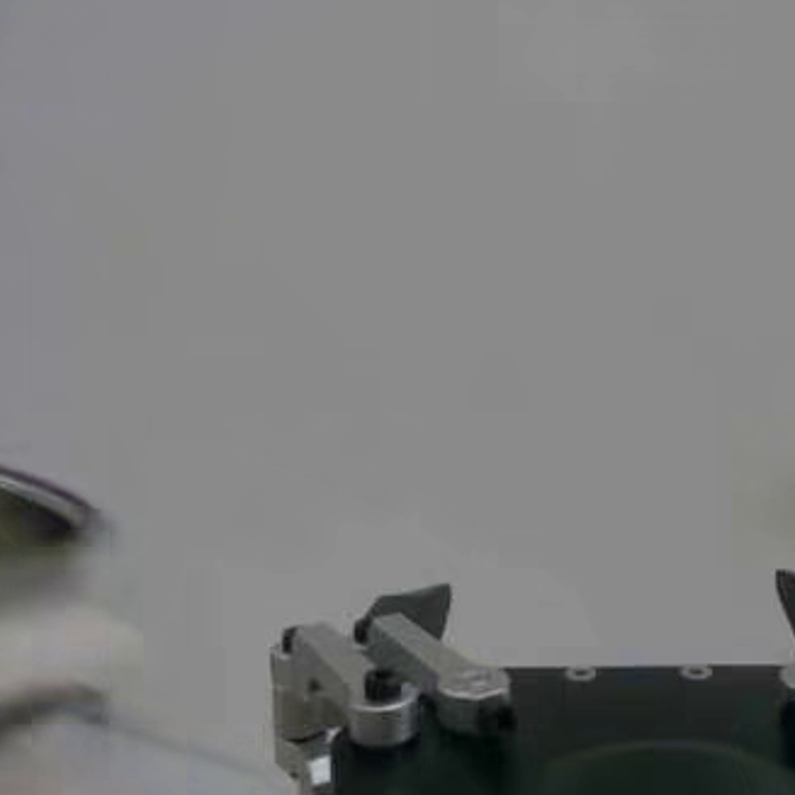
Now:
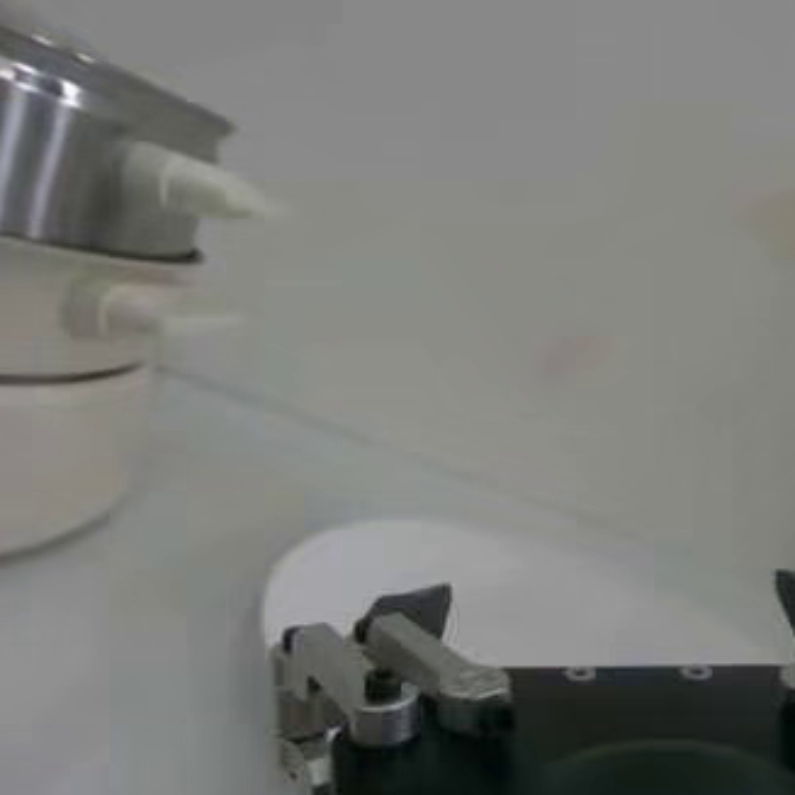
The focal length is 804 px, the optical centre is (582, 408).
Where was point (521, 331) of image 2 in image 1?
[523, 653]
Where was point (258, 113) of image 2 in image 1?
[235, 437]
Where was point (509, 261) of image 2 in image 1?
[504, 573]
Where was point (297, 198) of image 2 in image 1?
[274, 522]
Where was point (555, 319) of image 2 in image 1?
[561, 635]
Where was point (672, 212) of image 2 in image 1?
[683, 501]
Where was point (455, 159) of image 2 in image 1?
[439, 466]
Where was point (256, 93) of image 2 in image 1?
[233, 417]
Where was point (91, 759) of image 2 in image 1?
out of view
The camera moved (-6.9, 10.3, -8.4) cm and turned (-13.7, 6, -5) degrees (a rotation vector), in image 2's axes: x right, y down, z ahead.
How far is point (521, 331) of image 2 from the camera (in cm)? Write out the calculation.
Match in image 1: (523, 653)
Lens distortion: small
With the camera's turn undone = (523, 653) rotated by (13.7, -6, 5) degrees = (429, 446)
Parallax in y = 446 - 331 = 115 px
Pixels from centre = 446 - 408 = 38 px
Depth = (focal length · move down - pixels from centre · move ahead) / parallax = (804 · 10.3 - 38 · (-8.4)) / 115 = (8281.2 - (-319.2)) / 115 = 8600.4 / 115 = 74.8 cm
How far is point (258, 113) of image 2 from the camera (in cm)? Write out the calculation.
Match in image 1: (235, 437)
Lens distortion: small
With the camera's turn undone = (235, 437) rotated by (13.7, -6, 5) degrees = (127, 202)
Parallax in x = 127 - 258 = -131 px
Pixels from centre = 127 - 582 = -455 px
Depth = (focal length · move right - pixels from centre · move ahead) / parallax = (804 · (-6.9) - (-455) · (-8.4)) / (-131) = (-5547.6 - 3822) / (-131) = -9369.6 / (-131) = 71.5 cm
